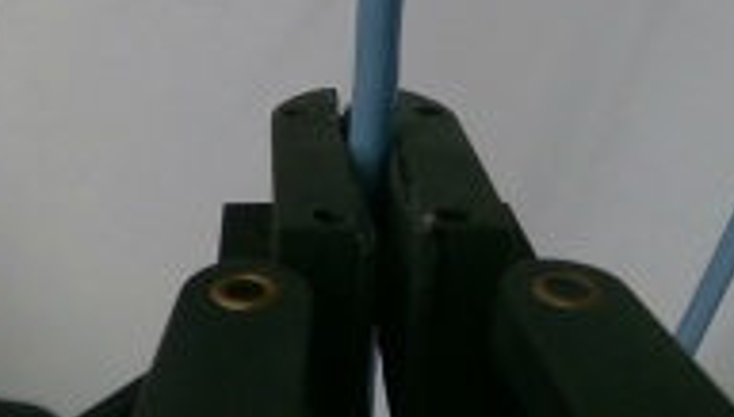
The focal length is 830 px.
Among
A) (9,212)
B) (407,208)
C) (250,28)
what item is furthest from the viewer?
(9,212)

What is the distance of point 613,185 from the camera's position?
0.227 m

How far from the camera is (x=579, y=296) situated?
74 millimetres

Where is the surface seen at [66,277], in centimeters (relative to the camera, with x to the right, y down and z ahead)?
(-11.2, 2.6, 30.3)

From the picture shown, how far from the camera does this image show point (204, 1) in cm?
31.1

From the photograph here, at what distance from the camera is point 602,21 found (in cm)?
24.0

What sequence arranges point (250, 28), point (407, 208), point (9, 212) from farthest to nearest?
point (9, 212)
point (250, 28)
point (407, 208)

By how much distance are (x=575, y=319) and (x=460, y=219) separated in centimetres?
1.6

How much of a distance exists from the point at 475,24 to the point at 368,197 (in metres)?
0.175

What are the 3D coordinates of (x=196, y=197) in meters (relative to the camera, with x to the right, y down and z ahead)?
(-0.060, -0.004, 0.286)

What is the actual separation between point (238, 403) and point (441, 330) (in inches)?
1.06

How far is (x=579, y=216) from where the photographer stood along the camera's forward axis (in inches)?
9.01

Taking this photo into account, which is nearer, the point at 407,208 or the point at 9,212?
the point at 407,208

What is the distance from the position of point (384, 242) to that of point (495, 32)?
0.176 metres

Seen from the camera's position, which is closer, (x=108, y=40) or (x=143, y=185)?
(x=143, y=185)

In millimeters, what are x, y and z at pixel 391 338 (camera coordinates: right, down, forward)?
(2, 13, 88)

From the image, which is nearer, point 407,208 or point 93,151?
point 407,208

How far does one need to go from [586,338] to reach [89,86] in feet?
0.969

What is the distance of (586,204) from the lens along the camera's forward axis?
0.229 m

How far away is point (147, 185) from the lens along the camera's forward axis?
11.73 inches

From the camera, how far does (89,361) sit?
0.287 meters

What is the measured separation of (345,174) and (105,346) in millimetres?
224

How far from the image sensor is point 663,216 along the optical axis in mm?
220
